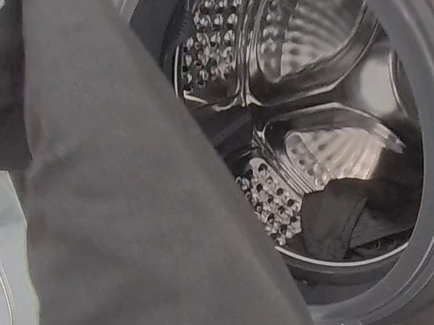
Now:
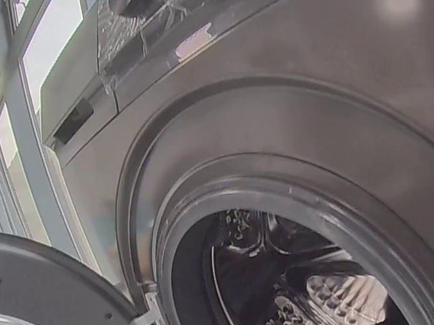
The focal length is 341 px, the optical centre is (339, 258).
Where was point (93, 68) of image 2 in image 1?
out of view
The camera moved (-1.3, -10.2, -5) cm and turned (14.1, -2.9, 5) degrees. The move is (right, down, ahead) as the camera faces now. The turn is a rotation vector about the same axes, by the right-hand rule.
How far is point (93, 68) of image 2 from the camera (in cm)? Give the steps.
In image 1: out of view, so can't triangulate
Depth by eye ≈ 24.3 cm
